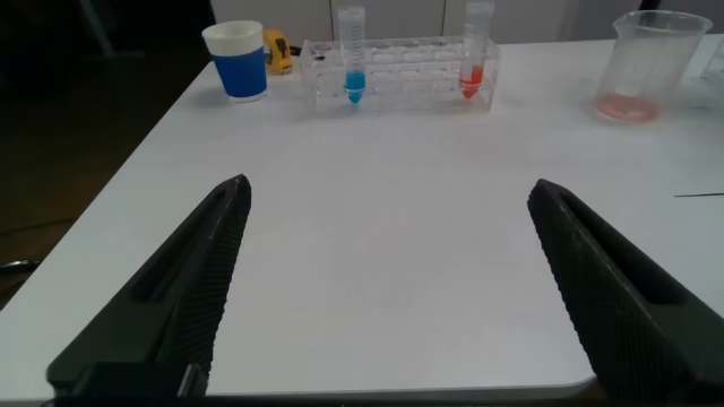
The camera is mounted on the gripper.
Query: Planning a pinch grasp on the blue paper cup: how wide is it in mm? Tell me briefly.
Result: Around 63 millimeters across.
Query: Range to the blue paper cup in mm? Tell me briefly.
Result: I'd estimate 455 millimeters.
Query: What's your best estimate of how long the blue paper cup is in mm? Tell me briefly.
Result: Approximately 106 millimeters.
